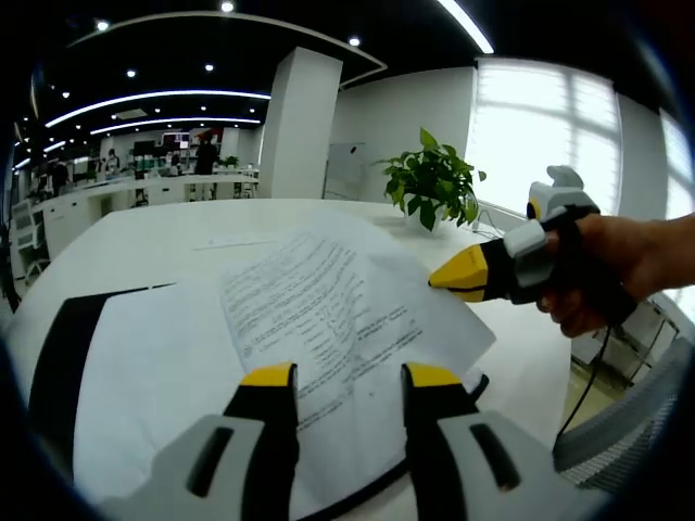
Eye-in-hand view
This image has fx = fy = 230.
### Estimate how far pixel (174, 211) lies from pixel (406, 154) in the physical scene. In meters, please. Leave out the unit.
0.851

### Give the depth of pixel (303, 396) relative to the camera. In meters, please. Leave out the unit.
0.141

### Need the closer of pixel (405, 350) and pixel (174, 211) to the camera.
pixel (405, 350)

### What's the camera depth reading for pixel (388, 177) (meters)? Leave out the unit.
2.893

